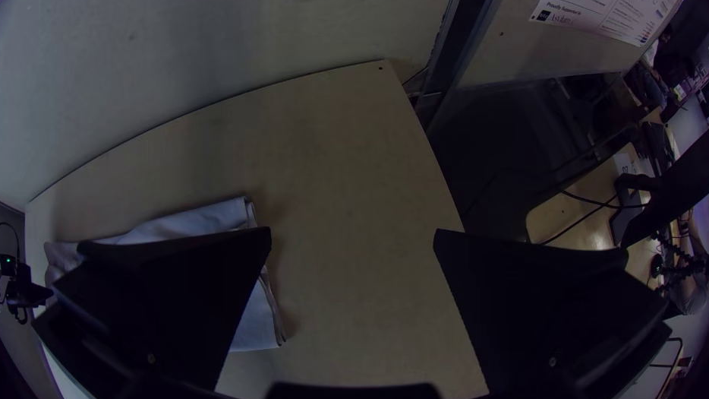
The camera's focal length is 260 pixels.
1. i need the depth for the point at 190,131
14.5 inches
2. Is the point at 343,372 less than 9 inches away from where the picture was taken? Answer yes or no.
No
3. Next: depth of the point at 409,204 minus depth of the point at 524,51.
-4.5 inches
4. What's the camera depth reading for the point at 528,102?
53.8 inches
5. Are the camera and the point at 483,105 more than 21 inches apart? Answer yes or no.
Yes
